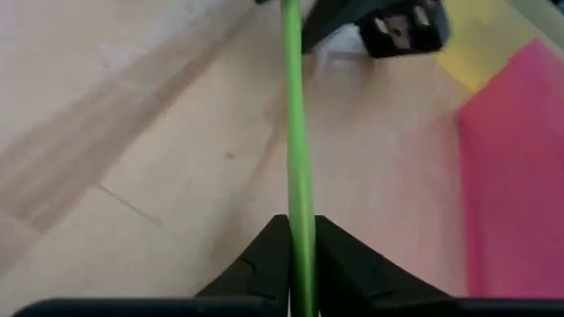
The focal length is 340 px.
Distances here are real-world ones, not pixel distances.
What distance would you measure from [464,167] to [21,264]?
0.246m

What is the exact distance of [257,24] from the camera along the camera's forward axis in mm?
203

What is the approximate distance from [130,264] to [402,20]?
0.208 metres

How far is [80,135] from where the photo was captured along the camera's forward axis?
0.112 meters

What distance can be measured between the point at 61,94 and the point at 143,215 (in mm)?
54

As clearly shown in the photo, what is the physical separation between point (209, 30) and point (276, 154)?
0.077m

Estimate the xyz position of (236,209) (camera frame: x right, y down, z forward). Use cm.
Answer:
(-1.8, 2.0, 13.0)

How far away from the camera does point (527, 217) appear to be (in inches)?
6.56

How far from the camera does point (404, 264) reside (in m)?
0.162

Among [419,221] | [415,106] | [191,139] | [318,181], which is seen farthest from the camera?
[415,106]

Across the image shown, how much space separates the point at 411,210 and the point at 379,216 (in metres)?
0.027

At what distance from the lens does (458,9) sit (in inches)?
12.60

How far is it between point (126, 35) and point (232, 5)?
0.248 feet

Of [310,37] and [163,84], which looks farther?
[310,37]

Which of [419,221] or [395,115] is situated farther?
[395,115]

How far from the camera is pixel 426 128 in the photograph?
0.802 ft

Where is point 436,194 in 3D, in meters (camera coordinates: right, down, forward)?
(0.093, 0.022, 0.208)

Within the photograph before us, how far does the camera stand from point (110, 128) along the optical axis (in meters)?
0.120

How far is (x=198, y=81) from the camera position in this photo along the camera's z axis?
0.507 ft

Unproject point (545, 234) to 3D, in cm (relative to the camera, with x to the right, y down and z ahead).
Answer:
(11.7, 3.4, 15.3)

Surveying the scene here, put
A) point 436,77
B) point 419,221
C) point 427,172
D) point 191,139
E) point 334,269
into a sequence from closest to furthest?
point 334,269 → point 191,139 → point 419,221 → point 427,172 → point 436,77

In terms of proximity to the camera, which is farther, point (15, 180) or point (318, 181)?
point (318, 181)

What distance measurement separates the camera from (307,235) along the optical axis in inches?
3.46
